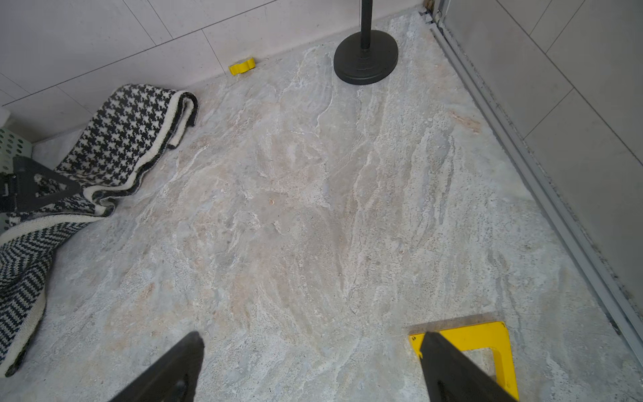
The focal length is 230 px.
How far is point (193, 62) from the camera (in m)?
0.470
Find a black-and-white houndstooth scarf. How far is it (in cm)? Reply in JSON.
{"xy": [139, 123], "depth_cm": 46.3}
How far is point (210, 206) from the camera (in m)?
0.381
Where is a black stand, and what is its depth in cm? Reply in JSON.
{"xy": [365, 62], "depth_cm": 40.9}
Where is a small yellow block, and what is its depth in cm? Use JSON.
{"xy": [242, 67], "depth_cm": 48.1}
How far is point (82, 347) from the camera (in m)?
0.332
